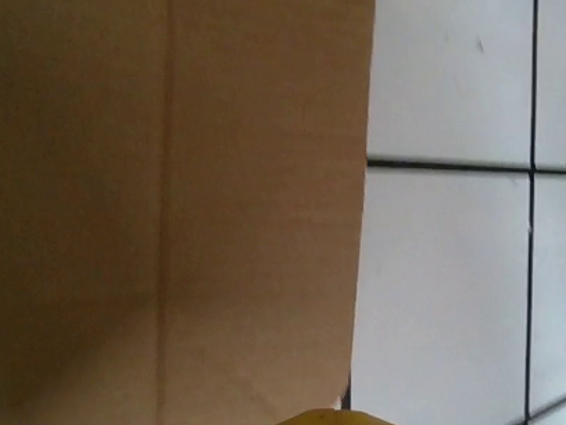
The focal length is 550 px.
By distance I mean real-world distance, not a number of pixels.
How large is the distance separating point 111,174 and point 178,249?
0.068 feet

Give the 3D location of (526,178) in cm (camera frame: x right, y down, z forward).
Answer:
(9.3, -1.3, 20.5)

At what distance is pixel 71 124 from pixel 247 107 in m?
0.040

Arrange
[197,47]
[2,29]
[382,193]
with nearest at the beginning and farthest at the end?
[2,29] → [197,47] → [382,193]

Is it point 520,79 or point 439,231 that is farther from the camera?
point 520,79

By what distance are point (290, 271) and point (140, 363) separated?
0.042 metres

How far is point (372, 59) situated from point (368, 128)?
1.9 centimetres

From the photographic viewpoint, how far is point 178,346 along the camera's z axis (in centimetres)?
11.8

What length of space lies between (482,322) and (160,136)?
13.3 cm

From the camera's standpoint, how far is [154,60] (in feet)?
0.375

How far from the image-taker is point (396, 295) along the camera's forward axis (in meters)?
0.161

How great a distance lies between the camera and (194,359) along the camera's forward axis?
121 mm

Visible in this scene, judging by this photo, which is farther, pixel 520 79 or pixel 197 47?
pixel 520 79

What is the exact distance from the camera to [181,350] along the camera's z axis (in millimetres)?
119

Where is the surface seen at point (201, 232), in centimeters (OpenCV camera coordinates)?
(-1.8, 0.5, 12.2)

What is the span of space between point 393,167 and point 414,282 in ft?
0.119

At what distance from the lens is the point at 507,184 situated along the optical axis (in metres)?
0.196

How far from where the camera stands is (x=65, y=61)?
0.340ft

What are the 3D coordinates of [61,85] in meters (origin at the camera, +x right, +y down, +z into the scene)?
(-0.040, -0.023, 0.103)

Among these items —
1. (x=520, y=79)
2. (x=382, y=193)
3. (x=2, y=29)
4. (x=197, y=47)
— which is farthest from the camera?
(x=520, y=79)

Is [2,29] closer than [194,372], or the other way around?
[2,29]

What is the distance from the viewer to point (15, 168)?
9.9cm

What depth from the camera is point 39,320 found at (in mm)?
102
